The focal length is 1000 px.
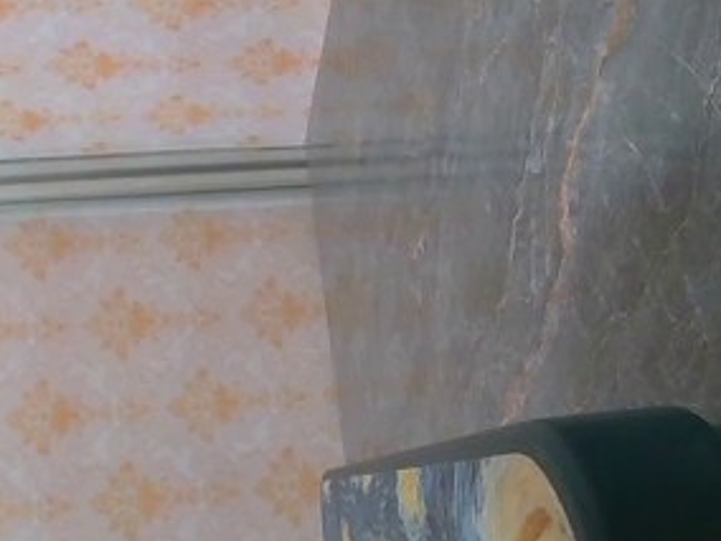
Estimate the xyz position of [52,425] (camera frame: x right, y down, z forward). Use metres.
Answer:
(-0.238, 0.119, 0.754)

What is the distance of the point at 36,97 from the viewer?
71.6 centimetres

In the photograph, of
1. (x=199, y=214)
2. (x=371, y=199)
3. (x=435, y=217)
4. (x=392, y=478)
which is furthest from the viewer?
(x=199, y=214)

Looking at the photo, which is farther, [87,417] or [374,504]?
[87,417]

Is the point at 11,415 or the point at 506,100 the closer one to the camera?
the point at 506,100

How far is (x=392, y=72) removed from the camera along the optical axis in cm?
46.8

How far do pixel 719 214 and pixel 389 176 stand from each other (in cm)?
29.9

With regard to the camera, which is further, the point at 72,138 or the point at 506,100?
the point at 72,138

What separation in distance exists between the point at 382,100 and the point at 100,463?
1.315ft

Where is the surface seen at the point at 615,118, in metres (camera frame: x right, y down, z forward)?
(0.061, -0.037, 0.241)

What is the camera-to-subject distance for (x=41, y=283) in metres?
0.792

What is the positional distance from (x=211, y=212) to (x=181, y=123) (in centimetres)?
8.8

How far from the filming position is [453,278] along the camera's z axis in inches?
15.40

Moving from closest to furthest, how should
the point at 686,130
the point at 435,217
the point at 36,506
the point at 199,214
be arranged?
1. the point at 686,130
2. the point at 435,217
3. the point at 36,506
4. the point at 199,214

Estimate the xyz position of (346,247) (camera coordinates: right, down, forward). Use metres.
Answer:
(-0.009, -0.014, 0.632)

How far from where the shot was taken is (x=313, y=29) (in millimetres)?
675

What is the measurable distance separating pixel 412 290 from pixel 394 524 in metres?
0.312

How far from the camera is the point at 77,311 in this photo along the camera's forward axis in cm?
78.9

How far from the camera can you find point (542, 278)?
0.971ft

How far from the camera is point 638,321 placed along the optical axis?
9.27 inches

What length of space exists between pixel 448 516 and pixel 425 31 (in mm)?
315

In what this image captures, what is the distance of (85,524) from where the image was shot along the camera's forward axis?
0.732 m

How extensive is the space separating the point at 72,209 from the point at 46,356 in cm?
12.5
